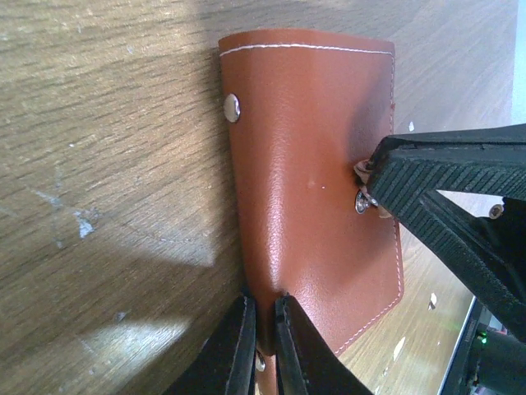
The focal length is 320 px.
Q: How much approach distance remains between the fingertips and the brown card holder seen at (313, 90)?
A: about 0.016 metres
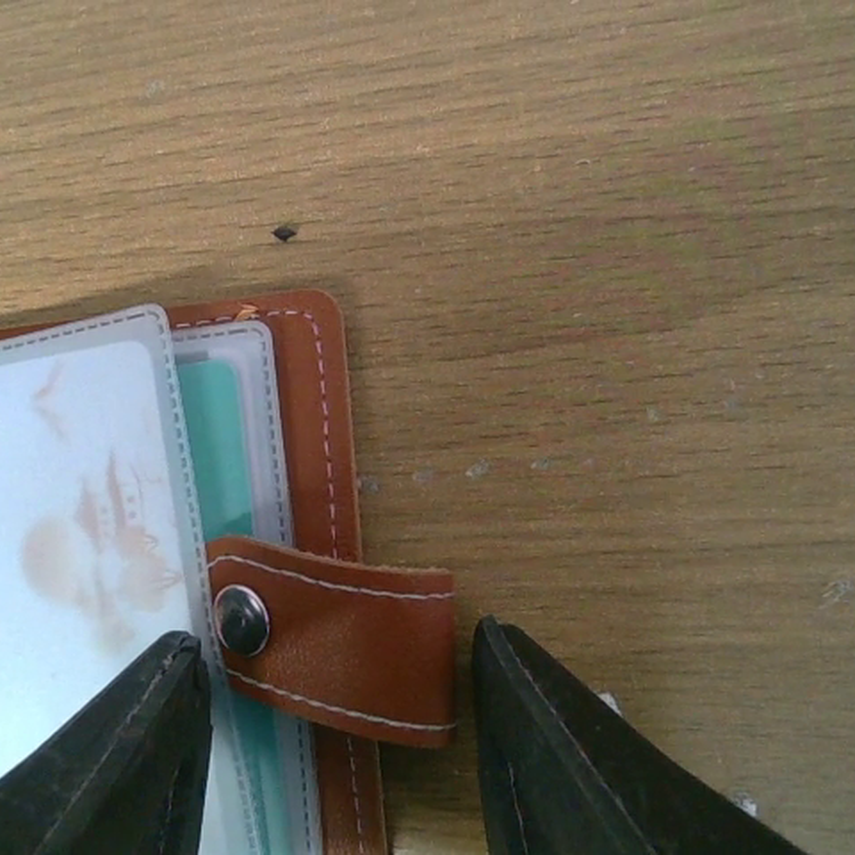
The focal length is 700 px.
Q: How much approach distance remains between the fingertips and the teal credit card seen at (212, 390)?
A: about 0.019 metres
